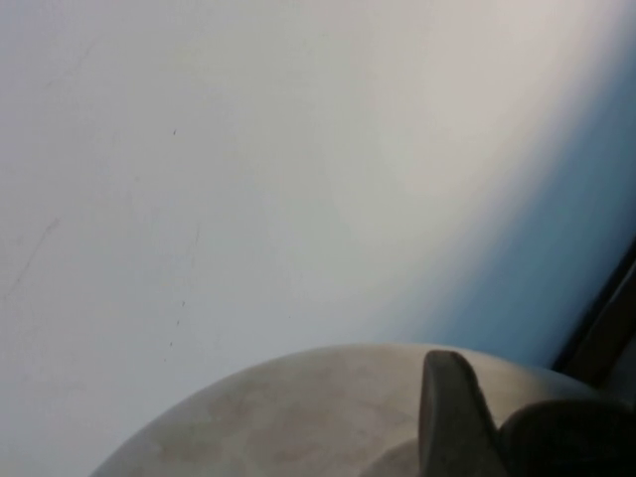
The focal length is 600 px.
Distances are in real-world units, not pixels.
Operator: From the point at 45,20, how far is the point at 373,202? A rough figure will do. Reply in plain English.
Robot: In the real scene, the point at 45,20 and the point at 373,202 are separated by 36 cm, point to point.
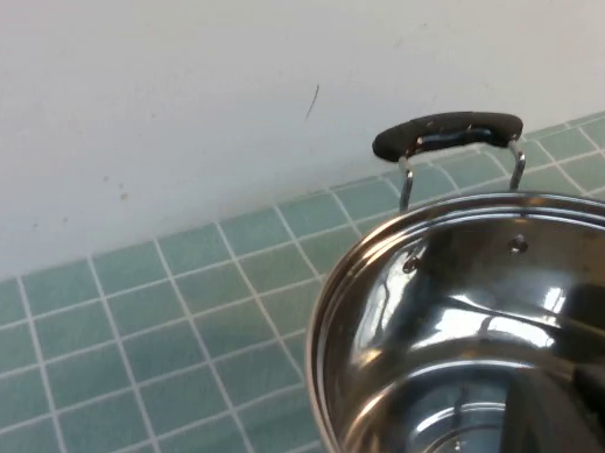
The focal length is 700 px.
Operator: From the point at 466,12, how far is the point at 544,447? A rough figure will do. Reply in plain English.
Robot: In the real scene, the point at 466,12 and the point at 544,447 are separated by 50 cm, point to point.
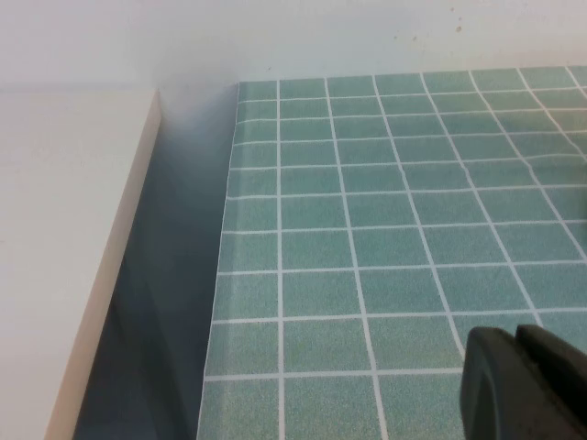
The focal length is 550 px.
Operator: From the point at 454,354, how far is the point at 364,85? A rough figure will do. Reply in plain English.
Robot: In the real scene, the point at 454,354 and the point at 364,85 are separated by 35 cm, point to point.
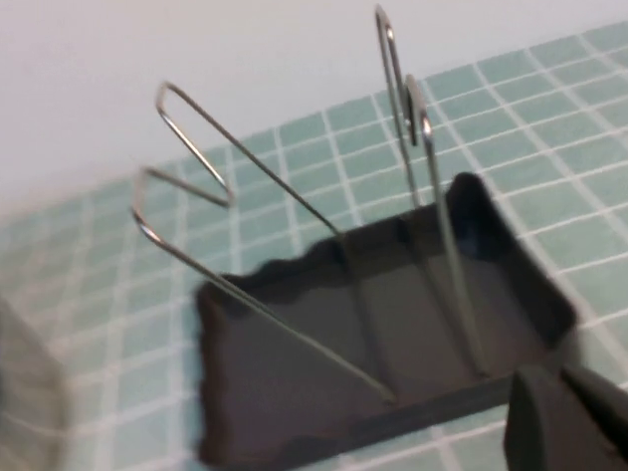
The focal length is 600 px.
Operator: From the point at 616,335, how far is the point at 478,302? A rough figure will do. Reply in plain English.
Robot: In the real scene, the point at 616,335 and the point at 478,302 are separated by 7 cm, point to point.
